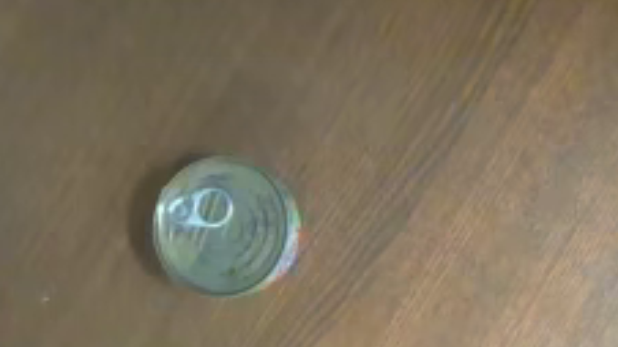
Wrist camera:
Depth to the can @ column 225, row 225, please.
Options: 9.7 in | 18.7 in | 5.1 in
18.7 in
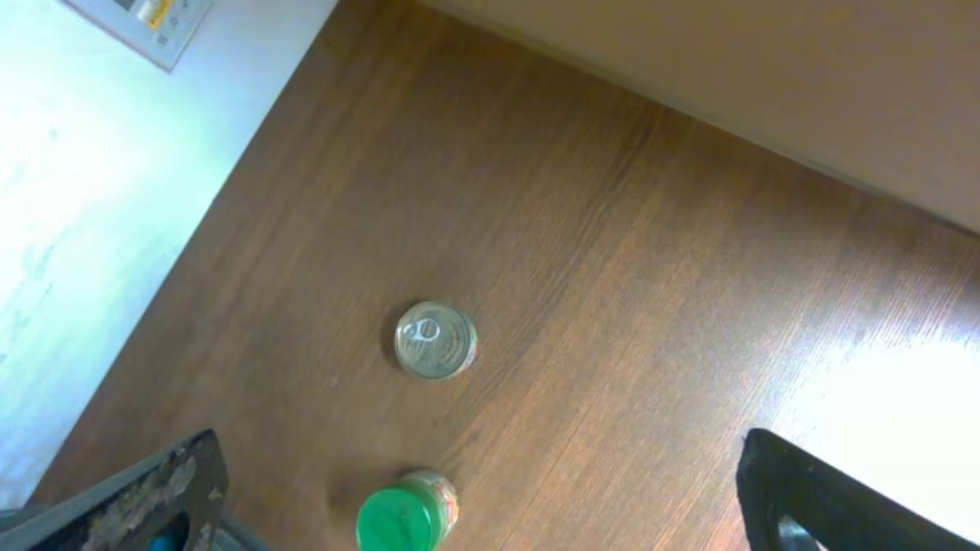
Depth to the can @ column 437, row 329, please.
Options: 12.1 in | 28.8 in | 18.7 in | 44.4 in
18.7 in
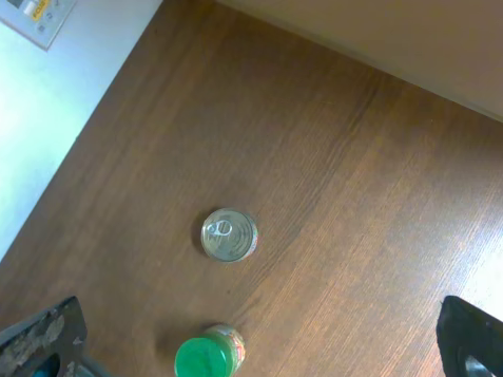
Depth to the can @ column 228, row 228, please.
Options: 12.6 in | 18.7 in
18.7 in
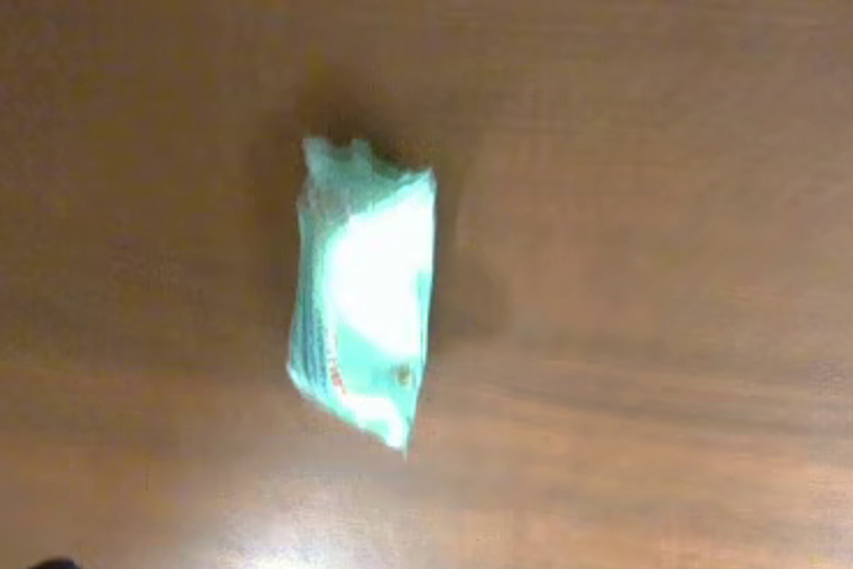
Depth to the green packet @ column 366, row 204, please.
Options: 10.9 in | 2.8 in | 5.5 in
10.9 in
